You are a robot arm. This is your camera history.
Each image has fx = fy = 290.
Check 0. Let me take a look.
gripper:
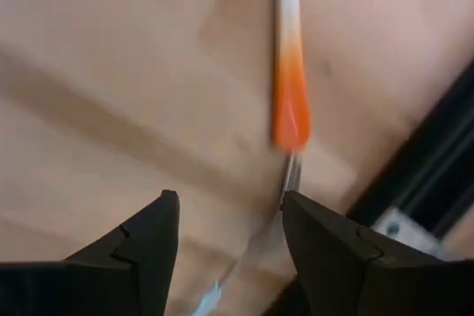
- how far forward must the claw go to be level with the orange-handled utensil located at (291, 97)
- 5.4 cm more.
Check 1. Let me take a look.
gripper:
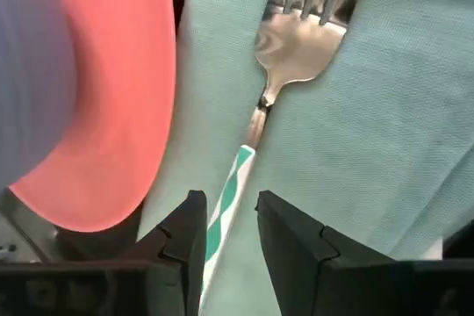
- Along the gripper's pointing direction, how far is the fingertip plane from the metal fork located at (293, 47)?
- 0.5 cm more.
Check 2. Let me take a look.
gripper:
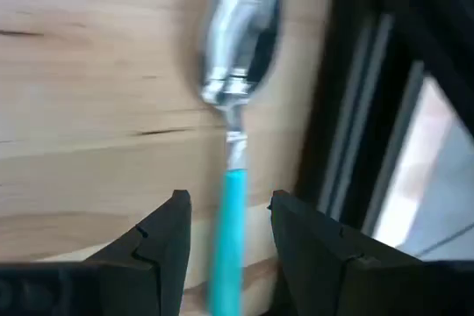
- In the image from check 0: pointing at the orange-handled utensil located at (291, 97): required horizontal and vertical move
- I'd say 3.1 cm right and 3.3 cm up.
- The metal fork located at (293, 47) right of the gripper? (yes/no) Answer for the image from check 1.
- yes
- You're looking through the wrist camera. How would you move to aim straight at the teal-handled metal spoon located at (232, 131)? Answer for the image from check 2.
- It needs 0.1 cm left and 2.1 cm up.
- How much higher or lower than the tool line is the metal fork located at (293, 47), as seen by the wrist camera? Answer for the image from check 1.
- 5.6 cm up.
